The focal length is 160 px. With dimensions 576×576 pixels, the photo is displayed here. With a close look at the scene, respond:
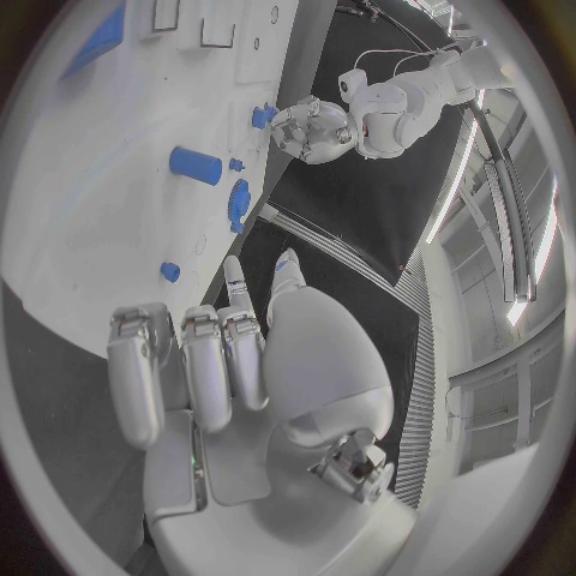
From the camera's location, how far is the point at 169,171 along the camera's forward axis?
0.300 ft

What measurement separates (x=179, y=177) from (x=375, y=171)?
101.5cm

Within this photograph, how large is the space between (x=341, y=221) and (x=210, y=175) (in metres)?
1.107

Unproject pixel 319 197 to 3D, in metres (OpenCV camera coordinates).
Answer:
(0.245, -0.479, 1.001)

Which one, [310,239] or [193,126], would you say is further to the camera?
[310,239]

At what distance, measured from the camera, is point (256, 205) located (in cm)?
40.9

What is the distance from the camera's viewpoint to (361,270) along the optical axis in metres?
1.118

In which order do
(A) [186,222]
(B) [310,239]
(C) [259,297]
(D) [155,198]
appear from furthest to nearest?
(B) [310,239], (C) [259,297], (A) [186,222], (D) [155,198]

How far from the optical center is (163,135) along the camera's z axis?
2.81 inches

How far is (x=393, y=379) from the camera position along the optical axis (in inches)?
32.81

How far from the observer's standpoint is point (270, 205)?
1153 millimetres

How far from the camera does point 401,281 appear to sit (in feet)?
4.098

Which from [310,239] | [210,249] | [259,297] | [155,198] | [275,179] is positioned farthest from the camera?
[310,239]

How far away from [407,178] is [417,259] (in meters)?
1.186

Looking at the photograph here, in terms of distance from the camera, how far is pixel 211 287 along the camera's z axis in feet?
0.962

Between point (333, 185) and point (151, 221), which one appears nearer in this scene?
point (151, 221)

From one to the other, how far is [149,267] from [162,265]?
16mm

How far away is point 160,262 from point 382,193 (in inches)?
43.21

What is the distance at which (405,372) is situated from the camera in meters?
0.871

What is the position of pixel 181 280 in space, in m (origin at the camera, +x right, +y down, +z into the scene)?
(-0.122, -0.007, 0.173)

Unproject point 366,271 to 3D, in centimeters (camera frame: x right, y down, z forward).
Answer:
(63.1, -9.3, 112.8)

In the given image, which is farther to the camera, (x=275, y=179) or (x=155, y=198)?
(x=275, y=179)

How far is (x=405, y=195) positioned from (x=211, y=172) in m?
1.111
